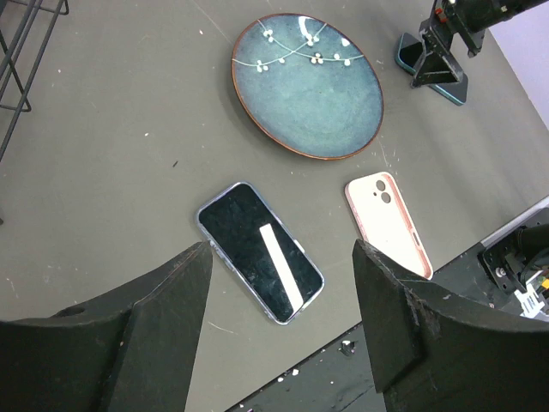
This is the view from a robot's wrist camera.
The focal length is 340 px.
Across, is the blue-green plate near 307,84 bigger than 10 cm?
Yes
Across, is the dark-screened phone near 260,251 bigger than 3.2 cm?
Yes
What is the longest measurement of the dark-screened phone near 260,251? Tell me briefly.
Estimated 14.9 cm.
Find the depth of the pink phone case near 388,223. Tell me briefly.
Looks like 43.5 cm.
